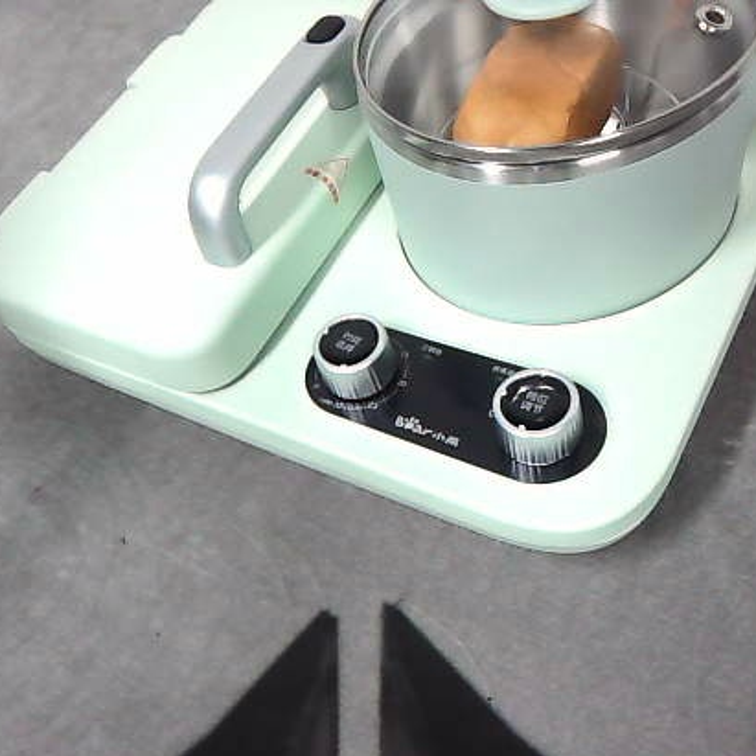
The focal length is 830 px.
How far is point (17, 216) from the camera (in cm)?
43.8
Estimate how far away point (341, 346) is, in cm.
35.6
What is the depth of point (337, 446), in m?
0.35
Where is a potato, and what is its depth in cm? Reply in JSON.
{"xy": [538, 87], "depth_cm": 31.2}
